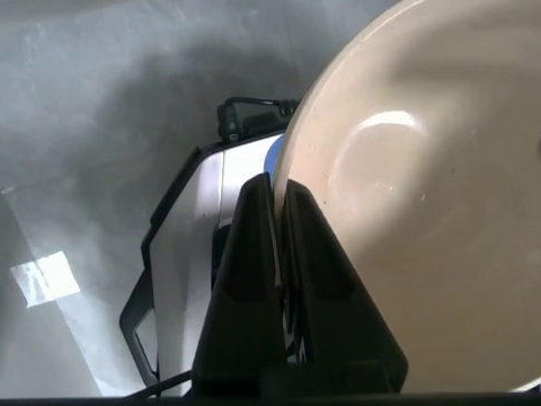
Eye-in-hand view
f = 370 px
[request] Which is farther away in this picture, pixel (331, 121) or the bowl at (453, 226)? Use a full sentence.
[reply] Of pixel (331, 121) and the bowl at (453, 226), the one farther from the camera is the bowl at (453, 226).
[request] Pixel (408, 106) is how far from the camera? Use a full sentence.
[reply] The camera is separated from pixel (408, 106) by 15.6 cm.
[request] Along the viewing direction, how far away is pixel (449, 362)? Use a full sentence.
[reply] The photo places pixel (449, 362) at a depth of 14.1 cm.
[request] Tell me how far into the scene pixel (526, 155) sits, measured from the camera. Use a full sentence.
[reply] From where the picture was taken, pixel (526, 155) is about 15.5 cm away.
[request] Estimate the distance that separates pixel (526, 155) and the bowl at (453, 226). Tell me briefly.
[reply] Straight-line distance, pixel (526, 155) to the bowl at (453, 226): 4.0 cm.
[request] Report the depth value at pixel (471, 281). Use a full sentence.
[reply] From the lens, pixel (471, 281) is about 15.9 cm away.
